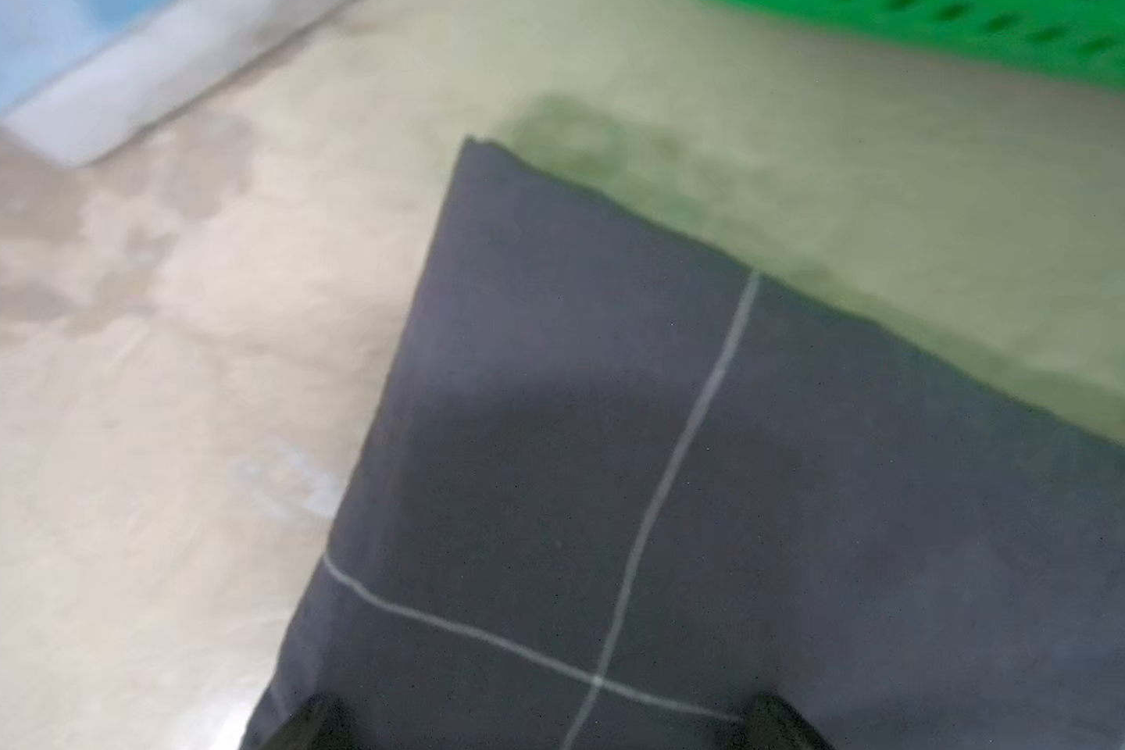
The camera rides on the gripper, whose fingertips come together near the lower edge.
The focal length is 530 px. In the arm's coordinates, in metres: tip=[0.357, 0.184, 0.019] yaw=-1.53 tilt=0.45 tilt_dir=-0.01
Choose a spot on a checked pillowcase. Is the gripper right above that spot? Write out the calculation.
Checked pillowcase: at (815, 471)
Spot straight below the gripper: (545, 732)
Offset right in the image ≈ 0.048 m
Offset up in the image ≈ 0.045 m
Image right, in the arm's axes = (cos(yaw), sin(yaw)) = (cos(-1.53), sin(-1.53)) = (0.041, -0.999)
Image up, in the arm's axes = (-sin(yaw), cos(yaw)) = (0.999, 0.041)
Move = offset right × image right + offset up × image up = 0.048 × (0.041, -0.999) + 0.045 × (0.999, 0.041) = (0.047, -0.046) m
Target = tip + move = (0.357, 0.184) + (0.047, -0.046) = (0.404, 0.138) m
Distance to move = √(0.047² + (-0.046)²) = 0.066 m
Lined up (within 0.02 m)? 0.066 ≥ 0.02, so no
